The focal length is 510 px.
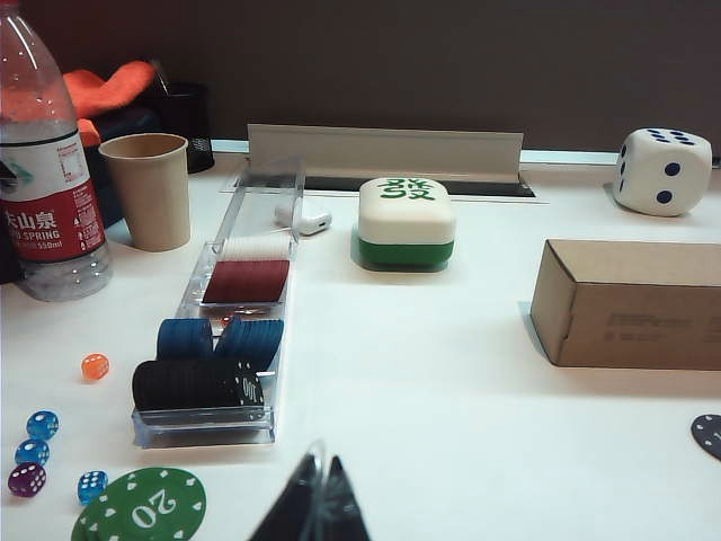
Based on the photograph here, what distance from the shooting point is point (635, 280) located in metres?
0.328

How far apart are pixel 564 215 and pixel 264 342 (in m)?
0.409

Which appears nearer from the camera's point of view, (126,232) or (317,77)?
(126,232)

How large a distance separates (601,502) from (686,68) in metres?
0.631

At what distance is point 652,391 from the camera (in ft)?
1.102

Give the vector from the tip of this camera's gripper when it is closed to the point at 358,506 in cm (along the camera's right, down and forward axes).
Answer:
(0.4, 8.0, 16.3)

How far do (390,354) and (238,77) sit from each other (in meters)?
0.493

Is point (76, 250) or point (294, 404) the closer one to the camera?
point (294, 404)

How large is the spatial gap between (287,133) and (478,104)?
262 millimetres

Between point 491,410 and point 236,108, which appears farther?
point 236,108

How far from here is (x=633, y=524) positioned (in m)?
0.253

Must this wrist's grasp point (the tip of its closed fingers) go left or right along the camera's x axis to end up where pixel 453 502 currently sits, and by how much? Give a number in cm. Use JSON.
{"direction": "right", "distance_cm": 5.2}

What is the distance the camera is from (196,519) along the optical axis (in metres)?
0.201

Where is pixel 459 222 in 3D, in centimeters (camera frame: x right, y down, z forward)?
(9.8, -5.4, 56.0)

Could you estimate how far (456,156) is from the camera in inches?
27.37

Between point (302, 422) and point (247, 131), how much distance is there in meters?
0.525

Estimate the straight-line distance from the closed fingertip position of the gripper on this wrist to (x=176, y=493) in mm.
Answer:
141

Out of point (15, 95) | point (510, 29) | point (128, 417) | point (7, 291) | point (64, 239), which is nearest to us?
point (128, 417)

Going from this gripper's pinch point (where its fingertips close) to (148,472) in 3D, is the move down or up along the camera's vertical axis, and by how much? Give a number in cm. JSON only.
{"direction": "down", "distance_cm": 4.5}

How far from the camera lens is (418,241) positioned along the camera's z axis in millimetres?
445

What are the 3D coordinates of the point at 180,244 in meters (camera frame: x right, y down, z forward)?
(-0.183, -0.027, 0.495)

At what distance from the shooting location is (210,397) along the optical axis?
27.7 centimetres

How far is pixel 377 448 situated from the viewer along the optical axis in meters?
0.290

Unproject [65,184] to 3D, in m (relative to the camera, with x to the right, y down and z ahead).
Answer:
(-0.220, -0.063, 0.372)

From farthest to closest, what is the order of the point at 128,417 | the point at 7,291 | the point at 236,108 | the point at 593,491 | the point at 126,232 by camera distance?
1. the point at 236,108
2. the point at 126,232
3. the point at 7,291
4. the point at 128,417
5. the point at 593,491

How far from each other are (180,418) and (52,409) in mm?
95

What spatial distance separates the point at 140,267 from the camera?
45.9cm
